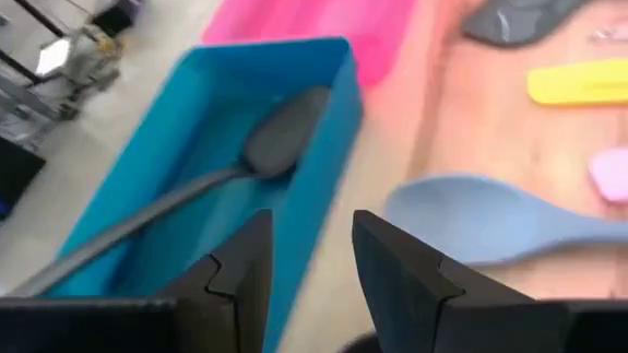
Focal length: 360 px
<question>Is the separation between the slim grey handle near [49, 278] and the tool tip below 4 inches? True or false?</question>
<answer>false</answer>
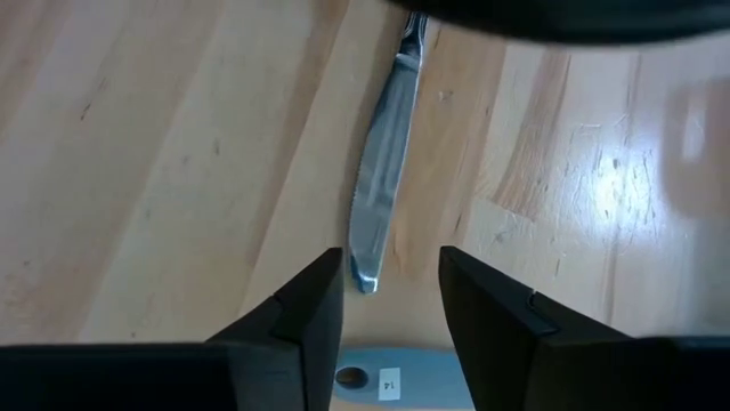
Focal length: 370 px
<question>Is the separation between the metal table knife near [386, 144] and the tool tip below 5 inches? True or false?</question>
<answer>true</answer>
